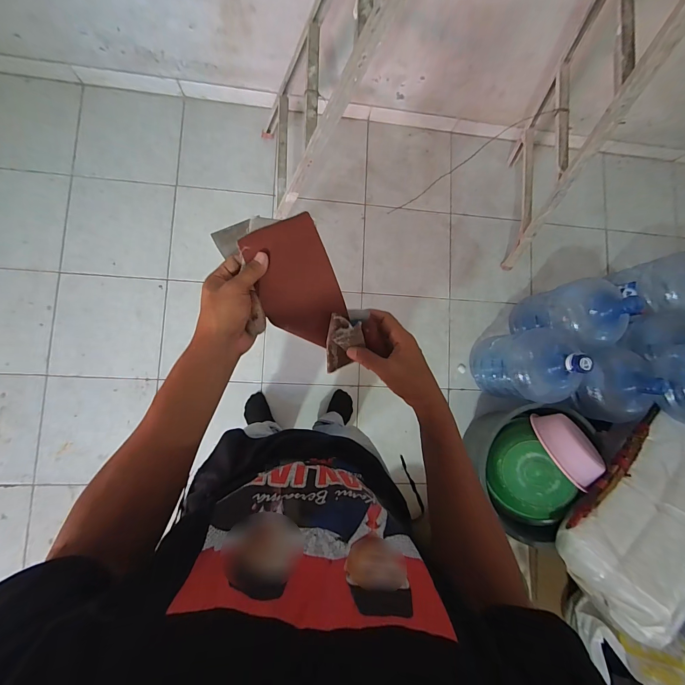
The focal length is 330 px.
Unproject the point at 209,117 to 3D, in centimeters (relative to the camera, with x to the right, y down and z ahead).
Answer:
(-57.5, -97.2, 143.2)

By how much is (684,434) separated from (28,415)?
7.552ft

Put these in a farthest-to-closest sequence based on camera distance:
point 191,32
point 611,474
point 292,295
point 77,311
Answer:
point 77,311
point 191,32
point 611,474
point 292,295

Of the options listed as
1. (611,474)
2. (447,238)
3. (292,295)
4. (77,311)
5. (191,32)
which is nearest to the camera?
(292,295)

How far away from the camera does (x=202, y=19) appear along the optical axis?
1117 mm

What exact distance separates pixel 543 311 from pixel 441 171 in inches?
30.95

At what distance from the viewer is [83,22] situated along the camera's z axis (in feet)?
3.800

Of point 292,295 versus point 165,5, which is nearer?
point 292,295

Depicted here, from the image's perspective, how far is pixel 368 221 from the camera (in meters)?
1.496

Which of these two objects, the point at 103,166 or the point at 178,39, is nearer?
the point at 178,39

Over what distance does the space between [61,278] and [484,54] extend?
5.888 feet

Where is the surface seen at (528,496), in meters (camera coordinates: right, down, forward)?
(0.602, 0.499, 1.074)

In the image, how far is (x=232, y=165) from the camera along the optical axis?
1.459m

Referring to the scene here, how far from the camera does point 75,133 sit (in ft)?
4.516

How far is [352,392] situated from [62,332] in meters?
1.179

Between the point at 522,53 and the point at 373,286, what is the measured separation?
38.20 inches

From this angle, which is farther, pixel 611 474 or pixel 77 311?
pixel 77 311

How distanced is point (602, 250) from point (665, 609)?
142.2 centimetres

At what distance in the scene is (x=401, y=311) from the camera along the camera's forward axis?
1384 millimetres

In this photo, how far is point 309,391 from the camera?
142.1 cm

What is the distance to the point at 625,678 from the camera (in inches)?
38.00

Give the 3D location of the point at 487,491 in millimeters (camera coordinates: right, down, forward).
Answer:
(520, 535, 1190)

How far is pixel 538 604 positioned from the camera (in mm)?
1389
